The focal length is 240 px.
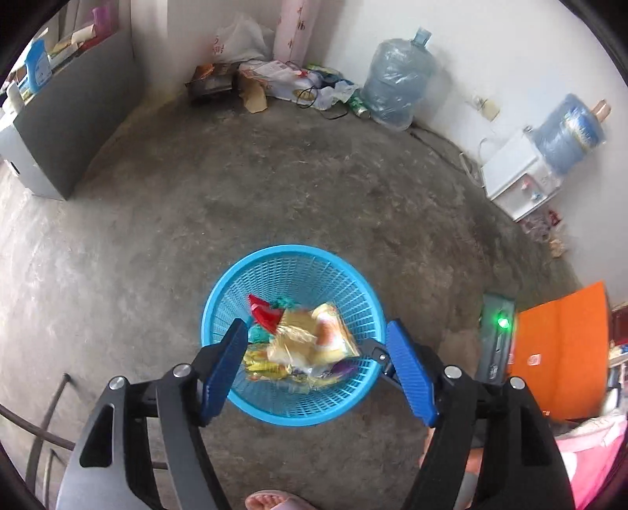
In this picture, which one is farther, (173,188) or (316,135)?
(316,135)

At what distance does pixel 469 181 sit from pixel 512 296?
54.7 centimetres

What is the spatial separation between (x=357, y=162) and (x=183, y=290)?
0.640 metres

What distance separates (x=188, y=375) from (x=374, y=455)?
0.590 metres

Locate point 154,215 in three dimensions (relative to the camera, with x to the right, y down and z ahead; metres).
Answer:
(-0.415, -0.127, 0.521)

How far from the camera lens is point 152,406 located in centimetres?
6.4

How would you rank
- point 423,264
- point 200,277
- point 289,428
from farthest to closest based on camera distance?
point 423,264 > point 200,277 > point 289,428

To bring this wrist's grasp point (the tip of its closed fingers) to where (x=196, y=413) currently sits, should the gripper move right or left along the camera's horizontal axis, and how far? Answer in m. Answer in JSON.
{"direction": "left", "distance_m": 0.039}

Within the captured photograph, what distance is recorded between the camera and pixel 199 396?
69 mm

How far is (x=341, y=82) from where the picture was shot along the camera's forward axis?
796 mm

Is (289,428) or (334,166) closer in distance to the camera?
(289,428)

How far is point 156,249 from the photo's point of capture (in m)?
0.495

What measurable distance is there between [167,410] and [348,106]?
1.083 m

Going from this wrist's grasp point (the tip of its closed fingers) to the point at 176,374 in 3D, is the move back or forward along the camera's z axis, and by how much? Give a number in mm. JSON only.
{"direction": "back", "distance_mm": 59}

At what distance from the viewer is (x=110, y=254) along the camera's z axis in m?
0.457

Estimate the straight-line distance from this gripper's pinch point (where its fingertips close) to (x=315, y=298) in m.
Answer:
0.308

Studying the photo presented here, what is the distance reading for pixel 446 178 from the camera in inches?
33.30

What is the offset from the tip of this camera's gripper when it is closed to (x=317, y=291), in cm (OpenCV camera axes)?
(0.6, 1.2, 29.3)

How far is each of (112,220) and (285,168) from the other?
52.8cm

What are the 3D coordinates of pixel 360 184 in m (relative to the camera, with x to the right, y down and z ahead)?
(0.141, -0.247, 0.702)

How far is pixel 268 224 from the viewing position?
583mm

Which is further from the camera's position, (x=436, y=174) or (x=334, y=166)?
(x=436, y=174)

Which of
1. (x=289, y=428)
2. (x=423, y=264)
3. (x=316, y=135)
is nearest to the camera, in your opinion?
(x=289, y=428)

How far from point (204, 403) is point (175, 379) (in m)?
0.014

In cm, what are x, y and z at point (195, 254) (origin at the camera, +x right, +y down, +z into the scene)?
(-27.7, -2.5, 51.6)

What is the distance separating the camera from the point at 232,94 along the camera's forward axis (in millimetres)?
719

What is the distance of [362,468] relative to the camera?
1.376 feet
